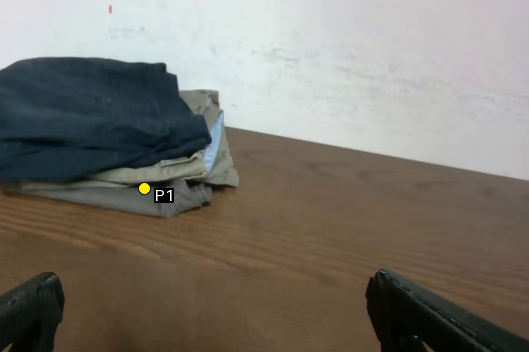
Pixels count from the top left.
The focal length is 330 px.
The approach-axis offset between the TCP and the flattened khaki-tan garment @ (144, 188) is 10 in.
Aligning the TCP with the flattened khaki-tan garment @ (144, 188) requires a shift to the left.
